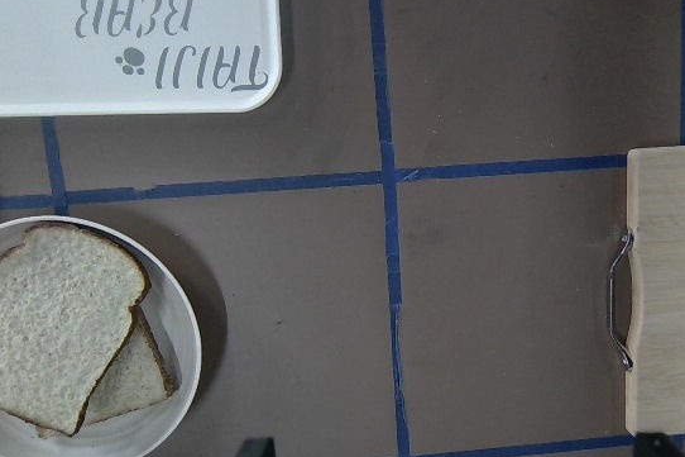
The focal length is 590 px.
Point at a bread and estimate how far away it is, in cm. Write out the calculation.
Location: (71, 286)
Opposite edges: (12, 414), (94, 233)
Span in the image = √((94 - 12)² + (414 - 233)²) = 199 px
Physical span ≈ 13.7 cm
Depth = focal length · physical span / span in the image = 590 · 13.7 / 199 = 40.6 cm
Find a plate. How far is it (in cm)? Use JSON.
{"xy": [110, 444], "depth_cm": 45.6}
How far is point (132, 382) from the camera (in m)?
0.45
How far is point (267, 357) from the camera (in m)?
0.47
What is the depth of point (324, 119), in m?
0.44
